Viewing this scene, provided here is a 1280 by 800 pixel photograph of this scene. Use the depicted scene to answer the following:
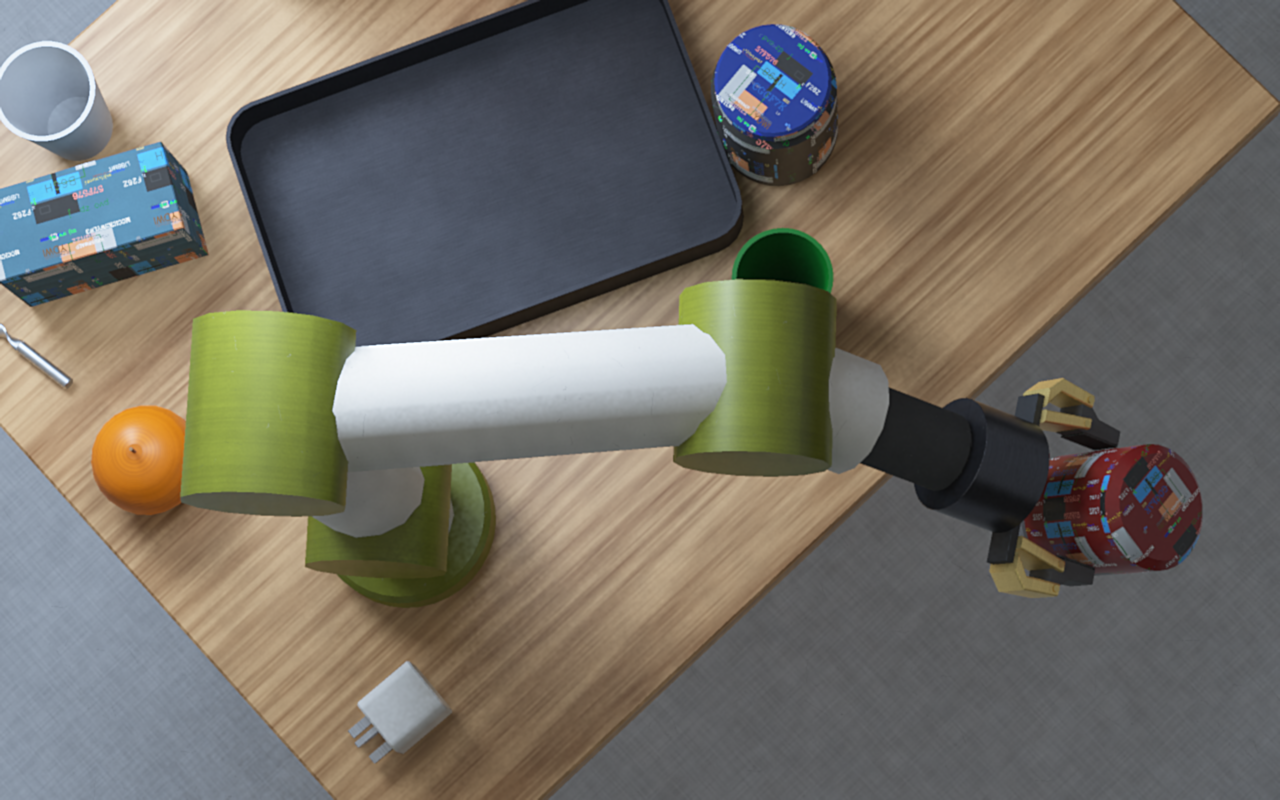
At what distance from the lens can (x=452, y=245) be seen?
6.583ft

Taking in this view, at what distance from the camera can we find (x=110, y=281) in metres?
2.017

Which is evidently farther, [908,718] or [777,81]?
[908,718]

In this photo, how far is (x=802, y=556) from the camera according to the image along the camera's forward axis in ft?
6.430

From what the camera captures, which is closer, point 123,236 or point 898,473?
point 898,473

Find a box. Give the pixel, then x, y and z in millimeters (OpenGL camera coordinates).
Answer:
(97, 225), at (-360, 116, -1948)

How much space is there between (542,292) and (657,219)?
3.66 inches

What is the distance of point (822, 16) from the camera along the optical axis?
2020 mm

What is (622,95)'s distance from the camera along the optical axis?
2.017 metres

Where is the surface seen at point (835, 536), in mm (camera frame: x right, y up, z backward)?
(172, -120, -2580)

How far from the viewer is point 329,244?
2.013m

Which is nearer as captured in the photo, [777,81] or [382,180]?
[777,81]

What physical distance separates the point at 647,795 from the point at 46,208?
861mm

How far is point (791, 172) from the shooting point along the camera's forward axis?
77.31 inches

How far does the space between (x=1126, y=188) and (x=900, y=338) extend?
0.184m

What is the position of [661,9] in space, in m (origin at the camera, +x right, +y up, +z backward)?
(0.015, 0.270, -2.027)

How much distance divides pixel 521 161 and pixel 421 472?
290 mm

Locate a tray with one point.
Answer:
(487, 173)

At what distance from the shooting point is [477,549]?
1.935 m
